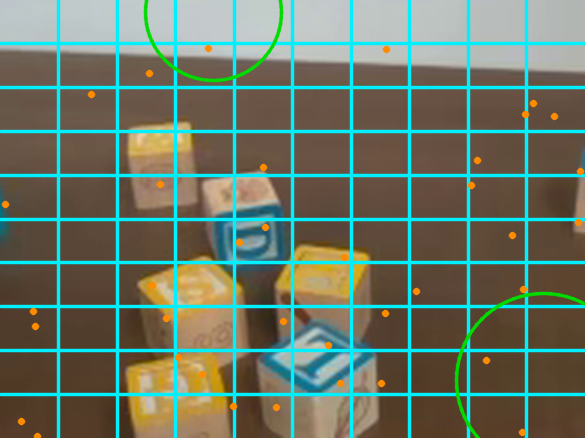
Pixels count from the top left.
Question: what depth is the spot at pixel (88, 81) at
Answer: about 24.7 inches

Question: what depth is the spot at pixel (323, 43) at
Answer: about 24.8 inches

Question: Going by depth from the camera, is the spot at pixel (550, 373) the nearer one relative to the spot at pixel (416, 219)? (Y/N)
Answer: Y

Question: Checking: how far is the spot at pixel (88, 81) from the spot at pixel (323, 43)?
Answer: about 6.0 inches

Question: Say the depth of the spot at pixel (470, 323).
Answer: about 15.7 inches

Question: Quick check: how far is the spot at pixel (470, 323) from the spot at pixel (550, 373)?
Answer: about 1.7 inches

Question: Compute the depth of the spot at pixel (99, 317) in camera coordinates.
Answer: about 16.4 inches

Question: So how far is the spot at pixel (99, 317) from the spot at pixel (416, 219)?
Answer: about 6.1 inches

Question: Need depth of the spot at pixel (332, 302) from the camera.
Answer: about 14.7 inches

